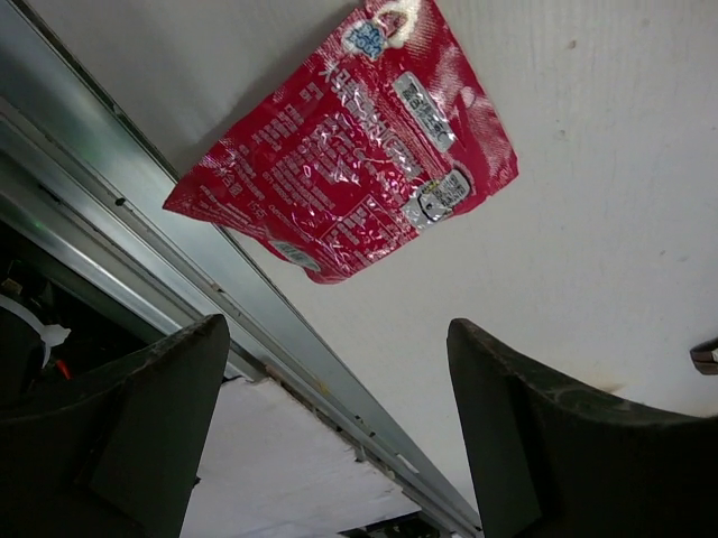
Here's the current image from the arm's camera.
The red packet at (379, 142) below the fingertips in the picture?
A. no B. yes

A

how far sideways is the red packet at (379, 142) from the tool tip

Right: 1.5 centimetres.

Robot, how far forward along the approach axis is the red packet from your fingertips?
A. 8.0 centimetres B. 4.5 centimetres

B

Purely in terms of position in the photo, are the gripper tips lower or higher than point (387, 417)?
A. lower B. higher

B

